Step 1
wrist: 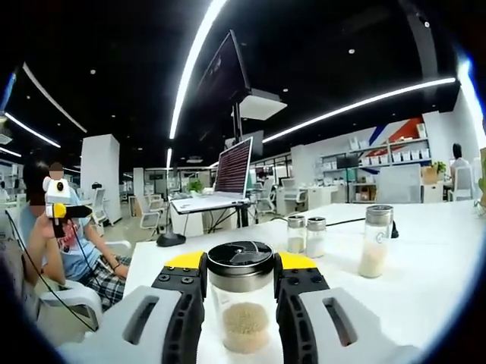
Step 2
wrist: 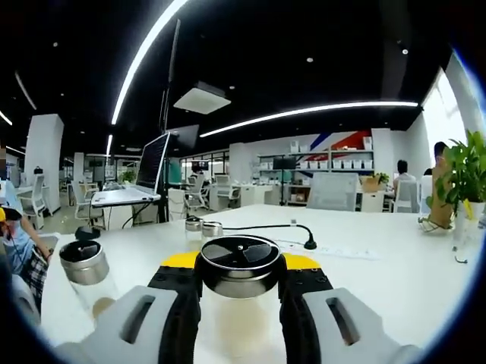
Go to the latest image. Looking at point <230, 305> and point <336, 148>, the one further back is point <336, 148>.
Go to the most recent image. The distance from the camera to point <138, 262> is 0.3 m.
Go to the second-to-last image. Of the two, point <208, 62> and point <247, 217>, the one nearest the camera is point <247, 217>.
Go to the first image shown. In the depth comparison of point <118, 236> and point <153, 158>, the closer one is point <118, 236>.
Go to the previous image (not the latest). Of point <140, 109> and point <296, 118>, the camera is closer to point <140, 109>.
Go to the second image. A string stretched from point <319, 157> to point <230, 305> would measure 5.2 m.
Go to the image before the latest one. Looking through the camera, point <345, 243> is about 0.3 m away.
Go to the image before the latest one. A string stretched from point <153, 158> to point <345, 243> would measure 5.9 m.
